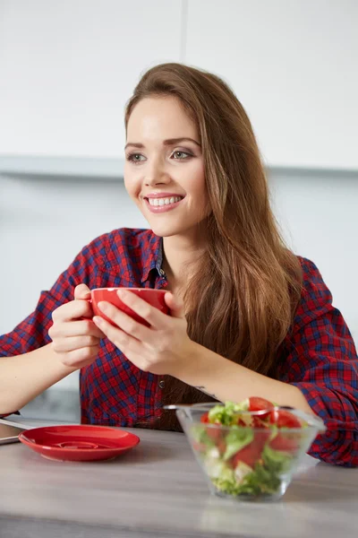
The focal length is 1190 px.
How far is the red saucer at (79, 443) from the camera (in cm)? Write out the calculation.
Edge pixels: (19, 440), (139, 440)
Actual size: about 15.1 cm
Apparent size = 139 - 19 = 120 px
Depth = focal length * actual size / apparent size = 1190 * 15.1 / 120 = 149.7 cm
